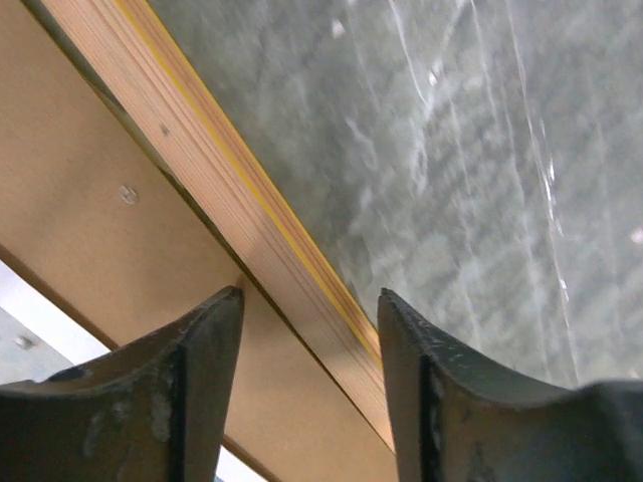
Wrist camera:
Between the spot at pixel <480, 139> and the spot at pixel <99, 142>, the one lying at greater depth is the spot at pixel <480, 139>.
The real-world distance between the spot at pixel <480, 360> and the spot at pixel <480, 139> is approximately 9 centimetres.
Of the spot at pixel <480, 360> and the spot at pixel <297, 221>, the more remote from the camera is the spot at pixel <297, 221>.
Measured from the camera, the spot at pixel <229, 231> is 13 centimetres away.
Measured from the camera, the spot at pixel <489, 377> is 7 centimetres away.
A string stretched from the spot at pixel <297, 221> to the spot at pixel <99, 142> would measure 7 centimetres.
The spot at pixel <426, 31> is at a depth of 14 centimetres.
